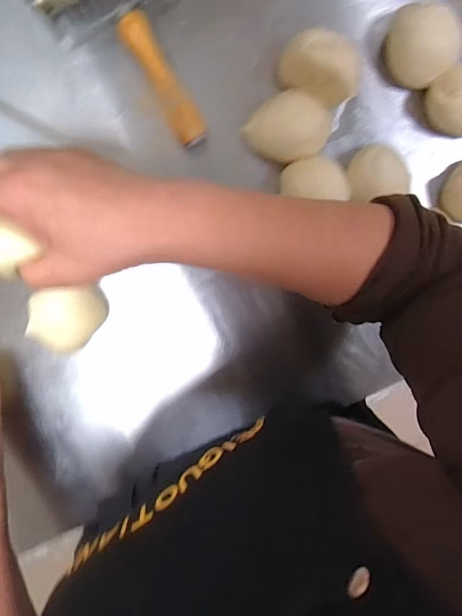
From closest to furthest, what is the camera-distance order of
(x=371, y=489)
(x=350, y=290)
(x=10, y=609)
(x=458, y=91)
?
(x=371, y=489), (x=350, y=290), (x=10, y=609), (x=458, y=91)

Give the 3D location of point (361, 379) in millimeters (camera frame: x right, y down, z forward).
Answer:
(132, 71, 430)

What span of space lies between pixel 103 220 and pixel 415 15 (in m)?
0.343

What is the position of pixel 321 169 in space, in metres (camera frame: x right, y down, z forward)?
(0.082, -0.126, 0.378)

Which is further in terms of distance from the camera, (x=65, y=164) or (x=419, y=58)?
(x=419, y=58)

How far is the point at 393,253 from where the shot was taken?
0.853ft

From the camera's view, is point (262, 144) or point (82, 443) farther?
point (82, 443)

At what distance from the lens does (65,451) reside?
1.413ft

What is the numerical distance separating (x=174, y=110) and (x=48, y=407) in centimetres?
30.9

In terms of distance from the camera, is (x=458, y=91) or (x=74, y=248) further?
(x=458, y=91)

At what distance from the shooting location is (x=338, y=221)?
26.1cm

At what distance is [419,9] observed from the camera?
1.184ft

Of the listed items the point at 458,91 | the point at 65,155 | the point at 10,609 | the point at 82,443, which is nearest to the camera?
the point at 65,155

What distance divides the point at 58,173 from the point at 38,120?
0.204 m

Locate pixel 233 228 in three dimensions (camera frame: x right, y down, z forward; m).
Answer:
(0.001, -0.048, 0.250)

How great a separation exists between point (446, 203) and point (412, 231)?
0.184 metres

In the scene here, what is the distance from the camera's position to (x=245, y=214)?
0.254 metres

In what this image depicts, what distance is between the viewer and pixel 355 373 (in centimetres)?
43.3

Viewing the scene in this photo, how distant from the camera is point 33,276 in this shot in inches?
10.04

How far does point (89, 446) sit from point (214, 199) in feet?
1.023

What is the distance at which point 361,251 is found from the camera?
0.841 feet

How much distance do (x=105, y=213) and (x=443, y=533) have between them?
0.225m

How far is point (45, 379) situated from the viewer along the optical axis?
1.375 ft
